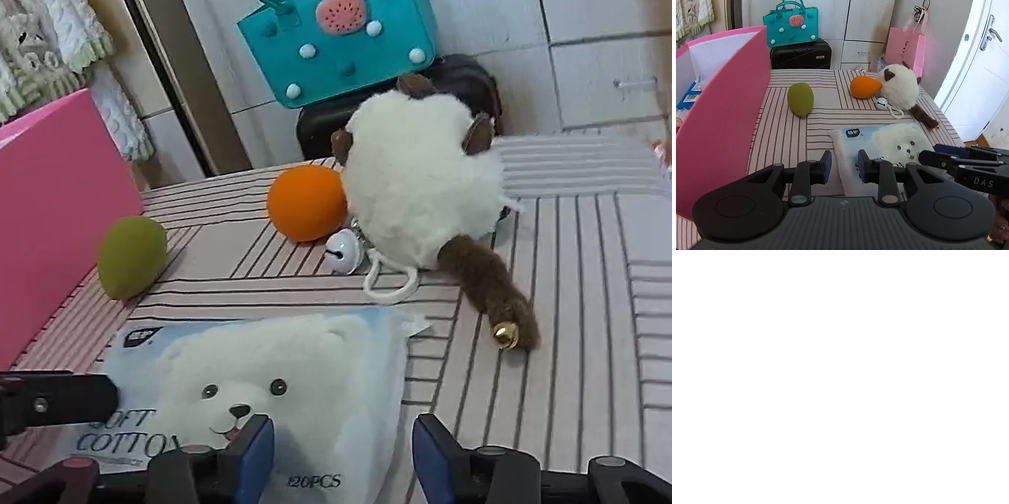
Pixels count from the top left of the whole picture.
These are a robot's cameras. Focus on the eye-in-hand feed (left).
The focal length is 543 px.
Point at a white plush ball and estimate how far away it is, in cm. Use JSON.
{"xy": [420, 189], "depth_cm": 20.4}
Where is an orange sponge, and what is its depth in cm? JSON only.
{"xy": [307, 203], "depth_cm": 25.8}
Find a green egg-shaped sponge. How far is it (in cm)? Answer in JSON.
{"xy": [130, 257], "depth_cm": 27.9}
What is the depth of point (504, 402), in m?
0.167
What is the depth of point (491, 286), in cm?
18.8
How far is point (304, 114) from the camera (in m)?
0.885
